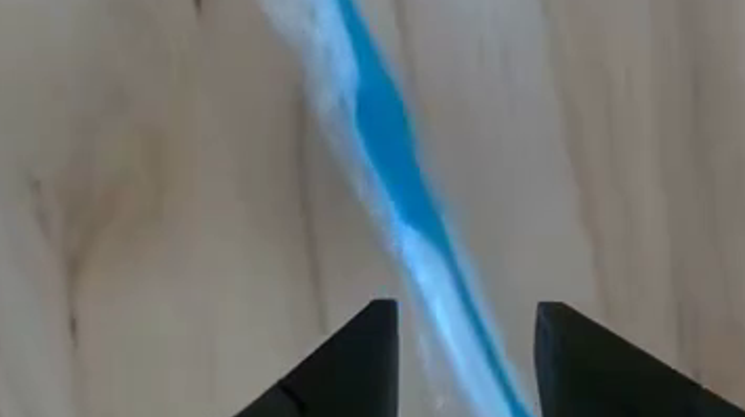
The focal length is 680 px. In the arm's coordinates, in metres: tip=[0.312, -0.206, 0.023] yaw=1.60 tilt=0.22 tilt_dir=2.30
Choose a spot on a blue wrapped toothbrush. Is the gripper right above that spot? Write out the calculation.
Blue wrapped toothbrush: pixel (382, 166)
Where the gripper would land: (427, 265)
Offset right in the image ≈ -0.009 m
Offset up in the image ≈ 0.021 m
Image right, in the arm's axes = (cos(yaw), sin(yaw)) = (cos(1.60), sin(1.60)) = (-0.029, 1.000)
Image up, in the arm's axes = (-sin(yaw), cos(yaw)) = (-1.000, -0.029)
Move = offset right × image right + offset up × image up = -0.009 × (-0.029, 1.000) + 0.021 × (-1.000, -0.029) = (-0.021, -0.010) m
Target = tip + move = (0.312, -0.206) + (-0.021, -0.010) = (0.291, -0.216) m
Length of the move = √((-0.021)² + (-0.010)²) = 0.023 m
Lined up (within 0.02 m)? 0.023 ≥ 0.02, so no
